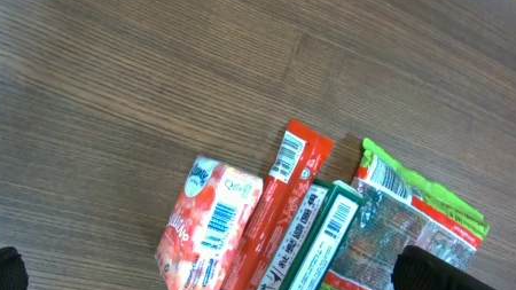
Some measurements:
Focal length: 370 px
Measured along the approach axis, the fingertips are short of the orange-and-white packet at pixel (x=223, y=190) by 8.9cm.
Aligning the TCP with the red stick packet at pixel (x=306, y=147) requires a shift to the right.
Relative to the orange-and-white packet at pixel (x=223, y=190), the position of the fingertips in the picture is lower.
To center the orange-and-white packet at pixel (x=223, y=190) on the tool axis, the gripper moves 0.6cm right and 3.7cm down.
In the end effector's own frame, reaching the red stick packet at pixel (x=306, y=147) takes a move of 6.5cm right, 4.6cm down and 15.4cm forward.
